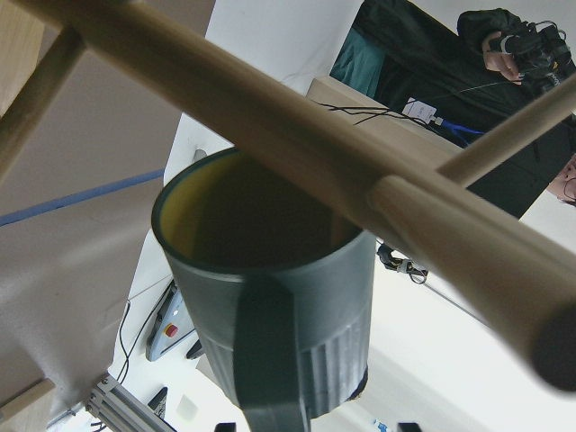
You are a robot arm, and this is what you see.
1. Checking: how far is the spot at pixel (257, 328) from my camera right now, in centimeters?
12.3 centimeters
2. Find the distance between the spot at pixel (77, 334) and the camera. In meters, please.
0.502 meters
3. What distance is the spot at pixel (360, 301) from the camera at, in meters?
0.146 meters
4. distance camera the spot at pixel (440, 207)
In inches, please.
3.5 inches
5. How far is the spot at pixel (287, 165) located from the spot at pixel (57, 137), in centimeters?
25.9 centimeters
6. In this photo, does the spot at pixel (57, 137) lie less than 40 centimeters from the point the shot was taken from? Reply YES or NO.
YES
